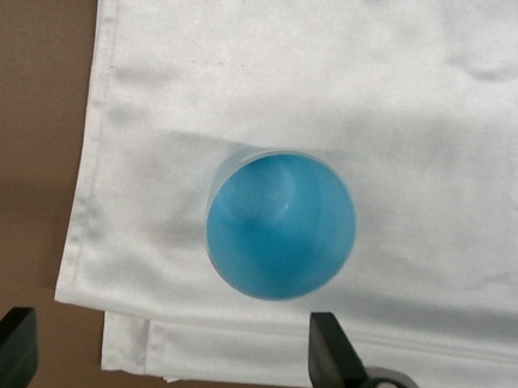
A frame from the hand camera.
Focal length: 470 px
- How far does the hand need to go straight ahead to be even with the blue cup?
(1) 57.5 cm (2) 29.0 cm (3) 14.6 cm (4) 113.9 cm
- (3)
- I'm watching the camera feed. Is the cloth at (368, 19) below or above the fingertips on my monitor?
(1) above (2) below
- (1)
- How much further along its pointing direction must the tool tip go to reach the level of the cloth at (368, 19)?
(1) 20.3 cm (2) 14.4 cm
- (2)
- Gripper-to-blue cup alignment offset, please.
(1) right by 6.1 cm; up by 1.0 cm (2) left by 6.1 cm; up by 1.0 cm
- (1)
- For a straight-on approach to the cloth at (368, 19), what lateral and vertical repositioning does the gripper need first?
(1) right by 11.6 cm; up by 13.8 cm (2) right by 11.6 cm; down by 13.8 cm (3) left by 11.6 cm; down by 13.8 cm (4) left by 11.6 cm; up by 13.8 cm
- (1)
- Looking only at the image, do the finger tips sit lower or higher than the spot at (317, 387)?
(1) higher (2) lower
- (1)
